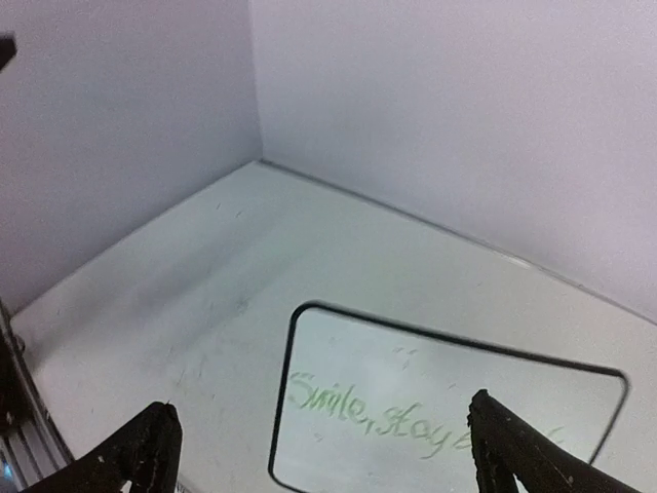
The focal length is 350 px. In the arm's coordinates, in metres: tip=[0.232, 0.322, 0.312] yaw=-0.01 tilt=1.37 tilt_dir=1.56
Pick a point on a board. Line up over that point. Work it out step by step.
Board: at (323, 406)
Going straight down, the gripper lands: below the image
Gap right in the image ≈ -0.004 m
Gap up in the image ≈ 0.098 m
Image right, in the arm's axes = (cos(yaw), sin(yaw)) = (cos(-0.01), sin(-0.01)) = (1.000, -0.010)
Image up, in the arm's axes = (-sin(yaw), cos(yaw)) = (0.010, 1.000)
Move = gap right * image right + gap up * image up = -0.004 * (1.000, -0.010) + 0.098 * (0.010, 1.000) = (-0.003, 0.098) m
New position = tip + move = (0.232, 0.322) + (-0.003, 0.098) = (0.229, 0.420) m
Distance to move = sqrt((-0.003)^2 + 0.098^2) = 0.098 m
Already lined up (within 0.02 m)? 0.098 >= 0.02, so no
